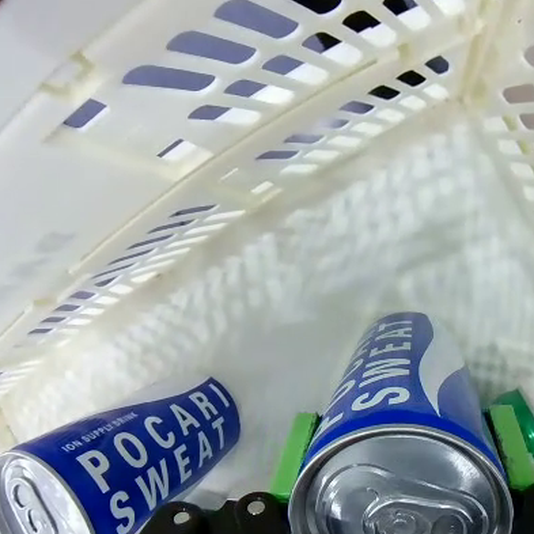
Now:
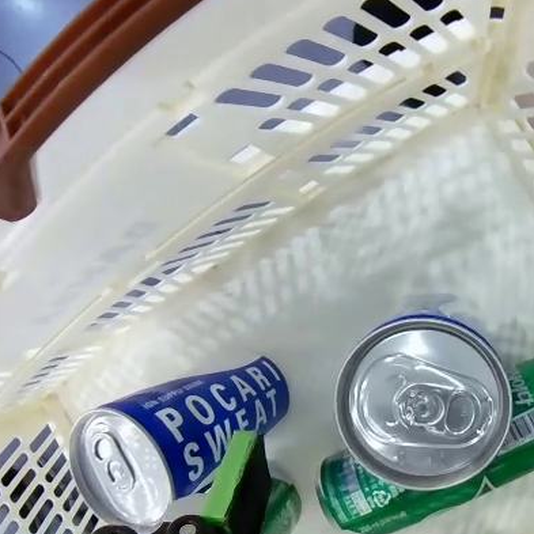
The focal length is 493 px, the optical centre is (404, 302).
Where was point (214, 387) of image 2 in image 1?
[149, 421]
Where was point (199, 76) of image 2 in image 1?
[93, 47]
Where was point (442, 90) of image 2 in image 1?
[420, 78]
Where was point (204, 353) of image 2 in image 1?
[150, 372]
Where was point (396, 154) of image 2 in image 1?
[364, 152]
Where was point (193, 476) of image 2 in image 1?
[122, 530]
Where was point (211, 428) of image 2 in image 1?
[143, 472]
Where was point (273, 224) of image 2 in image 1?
[223, 229]
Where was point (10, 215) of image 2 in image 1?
out of view
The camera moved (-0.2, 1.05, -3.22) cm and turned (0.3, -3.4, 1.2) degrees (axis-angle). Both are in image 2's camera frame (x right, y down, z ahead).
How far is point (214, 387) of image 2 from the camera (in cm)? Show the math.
Match in image 1: (149, 421)
Lens distortion: too large to triangulate
Estimated depth ≈ 20.7 cm
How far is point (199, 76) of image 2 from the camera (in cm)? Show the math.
Match in image 1: (93, 47)
Lens distortion: too large to triangulate
Estimated depth ≈ 9.7 cm
